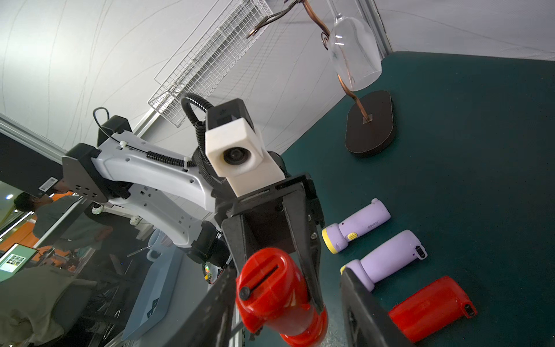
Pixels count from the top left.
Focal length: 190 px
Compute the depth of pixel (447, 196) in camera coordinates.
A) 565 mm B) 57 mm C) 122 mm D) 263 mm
D
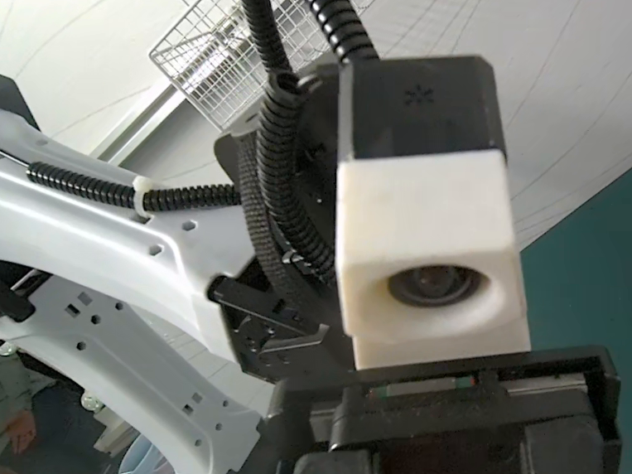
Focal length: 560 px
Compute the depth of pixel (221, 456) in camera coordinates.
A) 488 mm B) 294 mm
A
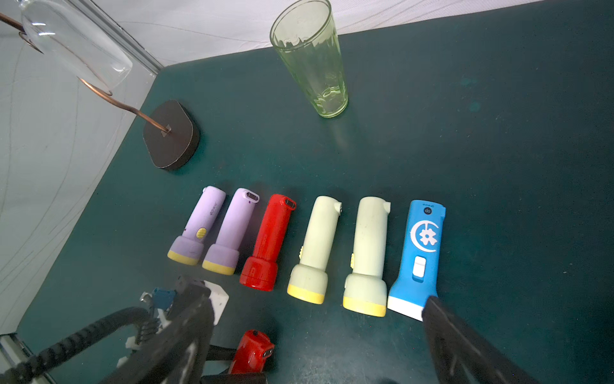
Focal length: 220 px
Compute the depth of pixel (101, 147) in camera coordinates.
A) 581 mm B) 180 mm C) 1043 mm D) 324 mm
A
